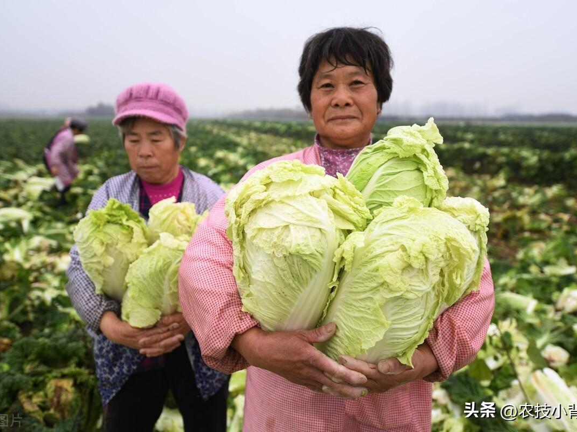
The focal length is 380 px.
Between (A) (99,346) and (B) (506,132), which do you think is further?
(B) (506,132)

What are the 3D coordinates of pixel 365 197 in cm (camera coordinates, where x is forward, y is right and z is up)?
(141, 29, 7)

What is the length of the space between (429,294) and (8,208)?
9783 mm

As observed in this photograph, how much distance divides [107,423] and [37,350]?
130 centimetres

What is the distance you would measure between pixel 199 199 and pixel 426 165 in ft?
5.43

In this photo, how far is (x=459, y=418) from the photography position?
3.20 meters

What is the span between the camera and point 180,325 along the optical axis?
2.08 metres

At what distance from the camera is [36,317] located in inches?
178

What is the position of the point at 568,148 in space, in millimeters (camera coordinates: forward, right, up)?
(23533, 17411, 4186)

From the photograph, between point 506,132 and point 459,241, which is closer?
point 459,241

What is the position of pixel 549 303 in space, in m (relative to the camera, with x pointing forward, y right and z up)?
(4.77, 3.28, -1.11)

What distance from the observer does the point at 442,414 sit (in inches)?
130

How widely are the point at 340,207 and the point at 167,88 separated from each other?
1.68m

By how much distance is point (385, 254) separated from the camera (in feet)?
3.83

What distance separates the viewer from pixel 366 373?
1289 millimetres

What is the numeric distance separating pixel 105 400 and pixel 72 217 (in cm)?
723

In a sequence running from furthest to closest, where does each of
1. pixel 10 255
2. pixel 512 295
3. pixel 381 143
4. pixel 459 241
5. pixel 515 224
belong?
pixel 515 224 → pixel 10 255 → pixel 512 295 → pixel 381 143 → pixel 459 241

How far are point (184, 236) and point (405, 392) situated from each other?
133cm

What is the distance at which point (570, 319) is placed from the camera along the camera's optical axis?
13.3 ft

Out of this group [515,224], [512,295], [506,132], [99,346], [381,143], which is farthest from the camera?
[506,132]

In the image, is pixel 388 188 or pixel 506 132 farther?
pixel 506 132

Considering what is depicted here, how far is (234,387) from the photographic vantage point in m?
3.69

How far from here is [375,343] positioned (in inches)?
48.1
